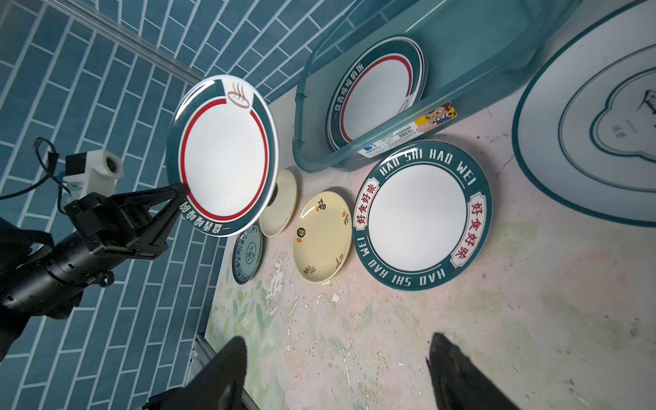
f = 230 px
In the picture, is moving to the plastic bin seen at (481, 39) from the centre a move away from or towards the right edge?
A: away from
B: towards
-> B
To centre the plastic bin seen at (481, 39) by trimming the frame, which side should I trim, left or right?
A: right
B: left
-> B
